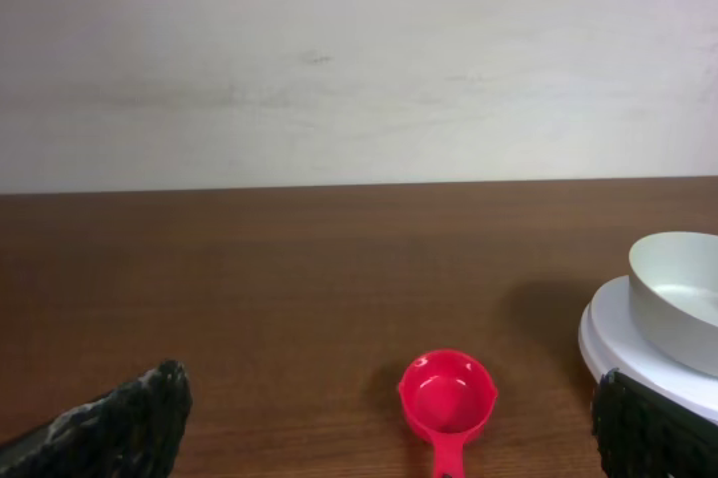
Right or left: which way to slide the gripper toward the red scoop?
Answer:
right
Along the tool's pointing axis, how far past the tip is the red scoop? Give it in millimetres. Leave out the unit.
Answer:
148
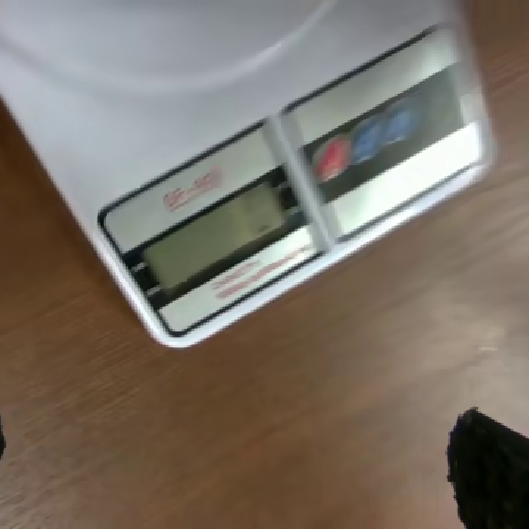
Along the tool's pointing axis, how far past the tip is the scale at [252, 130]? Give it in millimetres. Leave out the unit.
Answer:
99
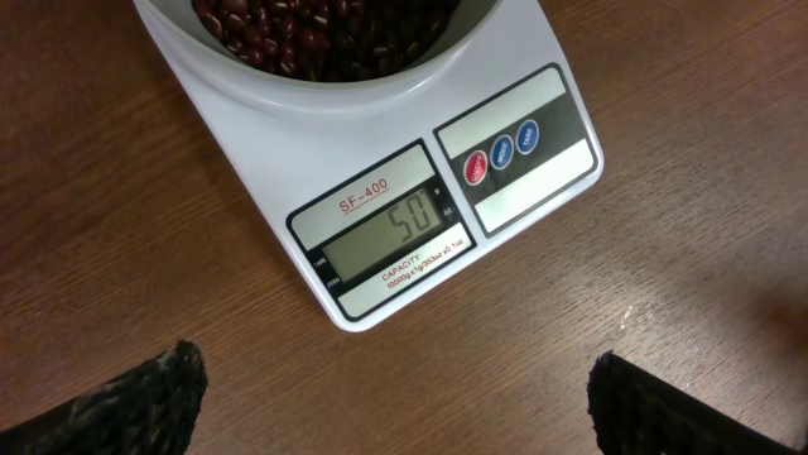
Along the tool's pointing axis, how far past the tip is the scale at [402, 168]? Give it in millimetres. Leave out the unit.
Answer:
99
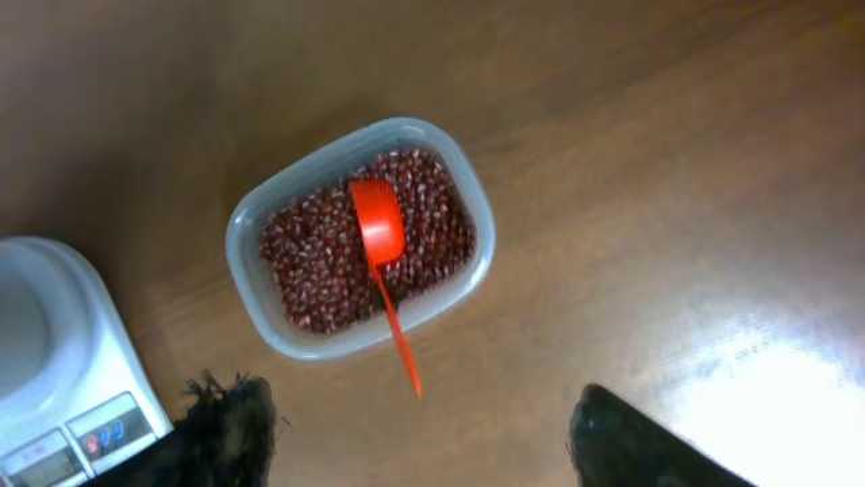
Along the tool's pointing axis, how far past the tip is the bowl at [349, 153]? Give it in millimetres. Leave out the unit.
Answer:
195
